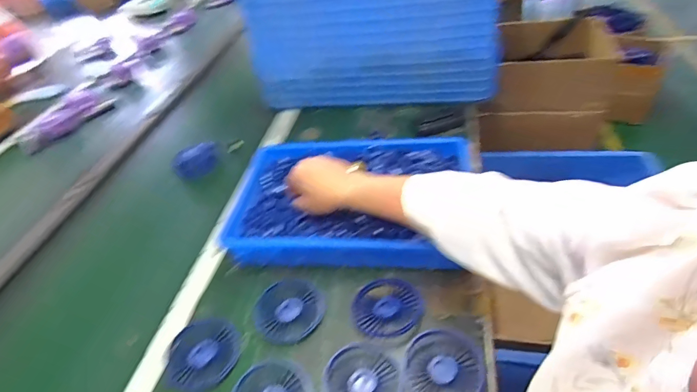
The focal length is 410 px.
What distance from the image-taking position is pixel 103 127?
3.818ft

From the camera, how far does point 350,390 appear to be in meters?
0.454

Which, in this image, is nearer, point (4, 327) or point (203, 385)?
point (203, 385)

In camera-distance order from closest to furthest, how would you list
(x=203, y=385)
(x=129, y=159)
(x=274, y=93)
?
(x=203, y=385) → (x=274, y=93) → (x=129, y=159)

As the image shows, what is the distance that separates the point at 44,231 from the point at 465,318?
786mm

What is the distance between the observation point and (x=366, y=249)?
54.8cm

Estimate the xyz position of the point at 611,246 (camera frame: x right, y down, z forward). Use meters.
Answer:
(0.179, 0.034, 0.277)

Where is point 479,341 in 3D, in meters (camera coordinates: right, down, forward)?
(0.157, 0.174, 0.486)

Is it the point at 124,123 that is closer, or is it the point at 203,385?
the point at 203,385

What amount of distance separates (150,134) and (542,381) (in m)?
1.232

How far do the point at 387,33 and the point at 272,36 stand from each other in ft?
0.786

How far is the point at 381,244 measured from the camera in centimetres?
54.1

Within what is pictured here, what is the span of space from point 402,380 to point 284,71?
0.678 meters

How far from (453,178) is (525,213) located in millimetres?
106

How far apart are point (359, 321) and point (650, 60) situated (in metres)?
1.950

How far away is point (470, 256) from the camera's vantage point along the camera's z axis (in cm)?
42.8

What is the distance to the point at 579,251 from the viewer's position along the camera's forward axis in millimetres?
317

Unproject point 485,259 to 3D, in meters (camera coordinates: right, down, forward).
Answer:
(0.141, 0.066, 0.419)

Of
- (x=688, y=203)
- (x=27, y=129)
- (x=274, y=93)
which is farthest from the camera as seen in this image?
(x=27, y=129)

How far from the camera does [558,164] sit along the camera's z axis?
3.103ft

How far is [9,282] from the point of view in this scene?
0.724m

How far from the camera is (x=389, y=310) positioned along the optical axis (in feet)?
1.705

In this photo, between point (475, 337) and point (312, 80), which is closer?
point (475, 337)
